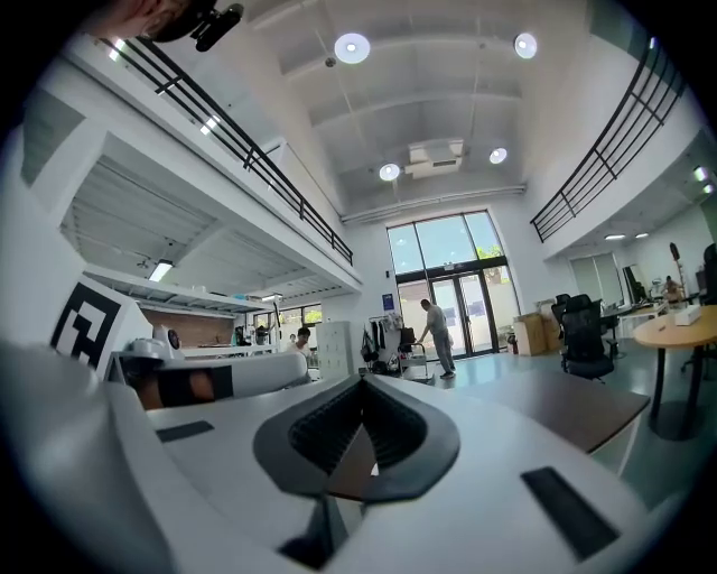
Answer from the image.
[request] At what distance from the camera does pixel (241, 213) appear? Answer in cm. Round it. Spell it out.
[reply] one hundred forty-six centimetres
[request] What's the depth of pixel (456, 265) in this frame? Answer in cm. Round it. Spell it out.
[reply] four hundred eighty-five centimetres
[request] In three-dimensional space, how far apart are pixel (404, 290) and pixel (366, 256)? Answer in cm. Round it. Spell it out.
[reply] one hundred sixty-five centimetres
